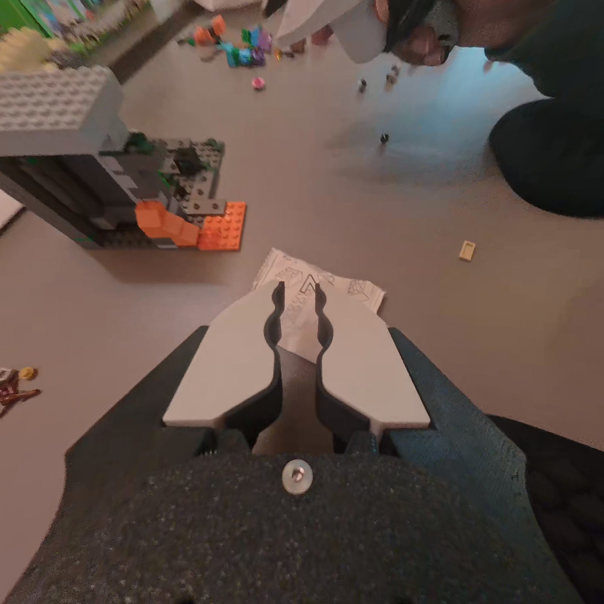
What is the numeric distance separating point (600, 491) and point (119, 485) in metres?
0.191

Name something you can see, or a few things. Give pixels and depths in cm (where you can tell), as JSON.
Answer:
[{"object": "black padded cushion", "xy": [556, 157], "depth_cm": 20.1}, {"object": "flat white printed paper bag", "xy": [356, 291]}]

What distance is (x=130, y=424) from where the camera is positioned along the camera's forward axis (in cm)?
6.1

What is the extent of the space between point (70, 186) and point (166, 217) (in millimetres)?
62

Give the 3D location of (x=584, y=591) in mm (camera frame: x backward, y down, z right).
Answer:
(-103, 117, 114)

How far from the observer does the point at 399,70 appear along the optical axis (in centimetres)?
28.7

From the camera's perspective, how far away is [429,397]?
69 mm

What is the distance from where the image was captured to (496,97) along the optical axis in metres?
0.265

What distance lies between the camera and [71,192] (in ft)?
0.570

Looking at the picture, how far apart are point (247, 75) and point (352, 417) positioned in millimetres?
392

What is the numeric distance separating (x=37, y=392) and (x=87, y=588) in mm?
191

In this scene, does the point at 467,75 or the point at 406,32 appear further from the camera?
the point at 467,75

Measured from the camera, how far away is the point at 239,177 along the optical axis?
236 mm

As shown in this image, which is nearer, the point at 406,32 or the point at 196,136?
the point at 406,32

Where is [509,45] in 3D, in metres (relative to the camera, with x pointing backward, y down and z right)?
(-0.189, -0.191, 0.154)

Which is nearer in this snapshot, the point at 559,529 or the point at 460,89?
the point at 559,529

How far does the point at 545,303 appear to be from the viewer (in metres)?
0.173

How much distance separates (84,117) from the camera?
0.120m
